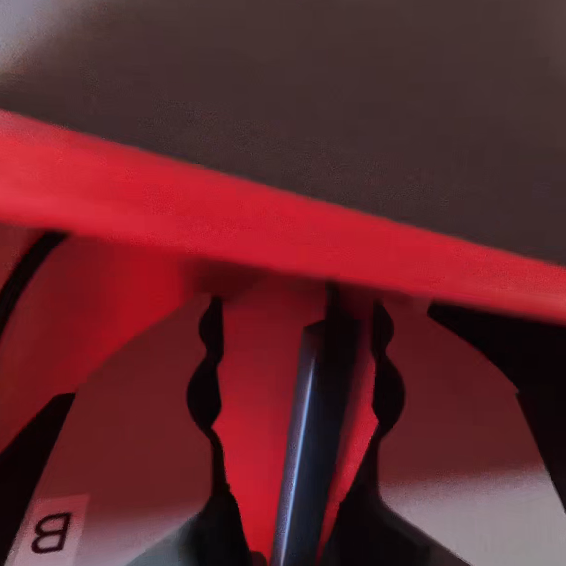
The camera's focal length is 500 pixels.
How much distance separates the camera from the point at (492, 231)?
16.3 cm
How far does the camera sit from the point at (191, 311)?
11.7 cm
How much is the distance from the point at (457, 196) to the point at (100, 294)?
10.8 cm
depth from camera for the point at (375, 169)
14.6 cm
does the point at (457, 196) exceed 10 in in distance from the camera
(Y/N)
N
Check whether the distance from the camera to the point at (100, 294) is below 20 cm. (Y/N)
Y
